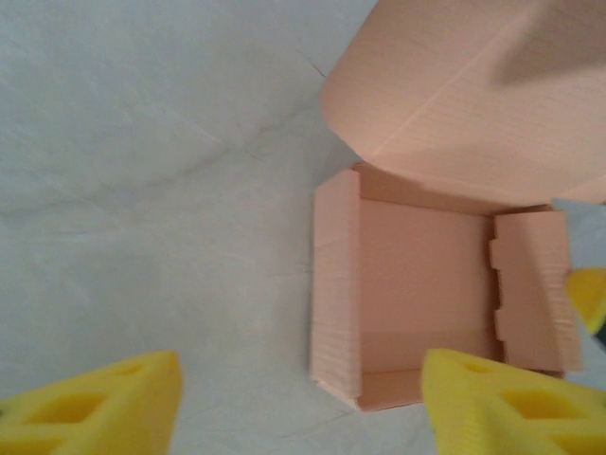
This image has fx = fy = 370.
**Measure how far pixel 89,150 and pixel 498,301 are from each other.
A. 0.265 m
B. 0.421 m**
A

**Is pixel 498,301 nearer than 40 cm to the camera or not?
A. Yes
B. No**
A

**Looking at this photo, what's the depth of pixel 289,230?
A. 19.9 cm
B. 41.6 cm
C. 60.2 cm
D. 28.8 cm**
A

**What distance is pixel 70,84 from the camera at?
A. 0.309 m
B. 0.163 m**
B

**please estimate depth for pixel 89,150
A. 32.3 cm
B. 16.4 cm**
B

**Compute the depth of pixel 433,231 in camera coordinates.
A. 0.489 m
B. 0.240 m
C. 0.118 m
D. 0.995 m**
B

